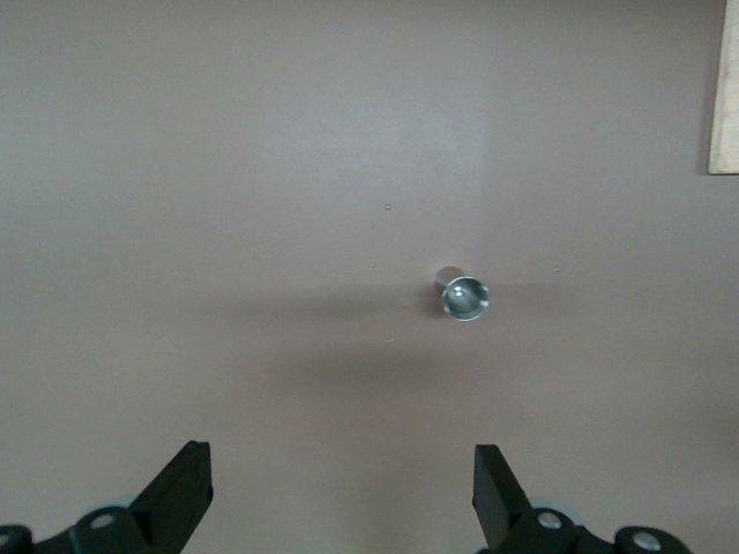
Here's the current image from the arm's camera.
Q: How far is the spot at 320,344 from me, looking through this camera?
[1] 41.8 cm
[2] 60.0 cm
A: 2
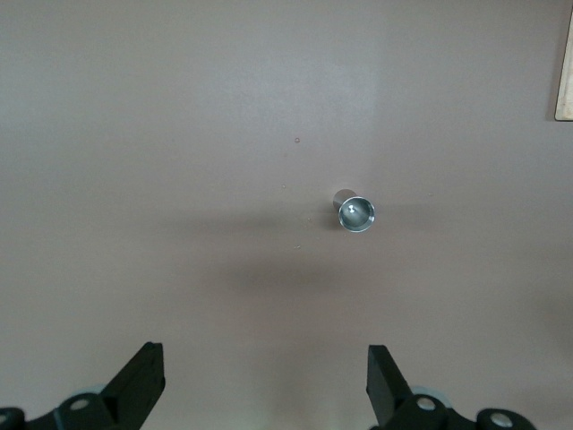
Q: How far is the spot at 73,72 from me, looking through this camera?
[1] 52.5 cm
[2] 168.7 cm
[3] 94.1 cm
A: 1
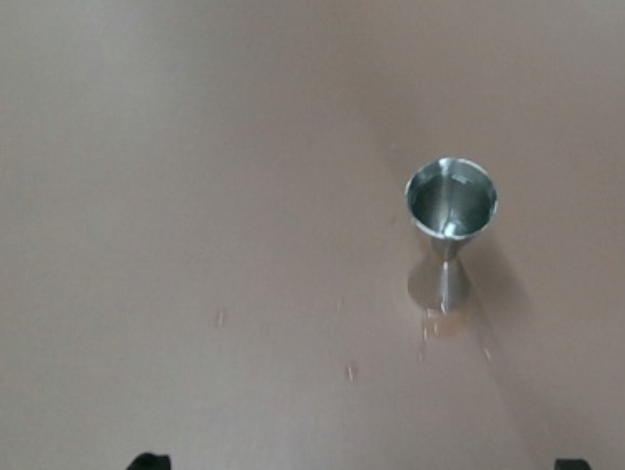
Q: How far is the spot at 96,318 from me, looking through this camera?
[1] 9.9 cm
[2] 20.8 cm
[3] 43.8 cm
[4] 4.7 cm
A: 3
